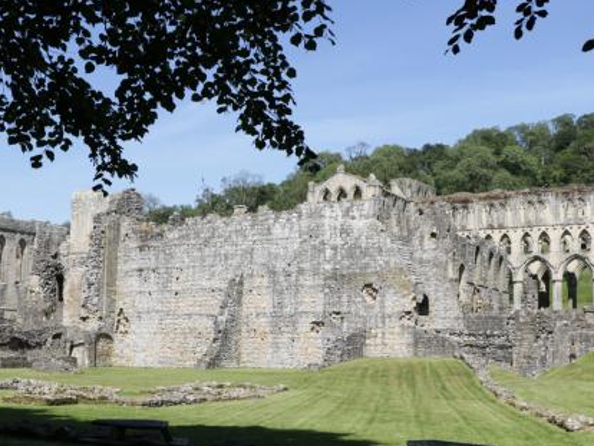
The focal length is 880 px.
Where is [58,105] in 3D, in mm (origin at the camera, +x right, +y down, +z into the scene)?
(-3242, -1601, 11795)

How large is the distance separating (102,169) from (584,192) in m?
69.5

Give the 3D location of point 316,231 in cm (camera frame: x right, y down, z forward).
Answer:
(82, 38, 3788)

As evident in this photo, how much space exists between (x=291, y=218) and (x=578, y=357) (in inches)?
520

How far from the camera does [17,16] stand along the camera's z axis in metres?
11.1

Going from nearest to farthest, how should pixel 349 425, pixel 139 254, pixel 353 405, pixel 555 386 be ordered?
pixel 349 425, pixel 353 405, pixel 555 386, pixel 139 254

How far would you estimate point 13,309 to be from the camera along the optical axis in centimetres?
7513

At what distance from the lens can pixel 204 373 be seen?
32524mm

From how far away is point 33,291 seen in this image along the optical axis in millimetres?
47385

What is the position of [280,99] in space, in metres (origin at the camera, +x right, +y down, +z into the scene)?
(-0.24, -1.70, 12.27)

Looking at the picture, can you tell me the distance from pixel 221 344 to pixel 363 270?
22.4 feet

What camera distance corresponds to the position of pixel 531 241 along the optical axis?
258 ft

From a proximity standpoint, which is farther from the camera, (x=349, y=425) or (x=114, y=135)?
(x=349, y=425)

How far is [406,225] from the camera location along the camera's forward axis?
39.8m

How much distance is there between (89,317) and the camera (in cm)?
4280

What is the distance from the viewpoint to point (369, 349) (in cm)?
3513

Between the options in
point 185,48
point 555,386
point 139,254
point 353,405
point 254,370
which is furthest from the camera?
point 139,254

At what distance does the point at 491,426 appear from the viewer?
16828mm

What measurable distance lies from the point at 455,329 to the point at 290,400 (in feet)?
48.7

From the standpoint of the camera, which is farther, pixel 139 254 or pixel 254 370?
pixel 139 254

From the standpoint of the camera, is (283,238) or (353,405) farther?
(283,238)

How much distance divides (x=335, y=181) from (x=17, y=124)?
216 ft

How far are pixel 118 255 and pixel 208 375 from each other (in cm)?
1386
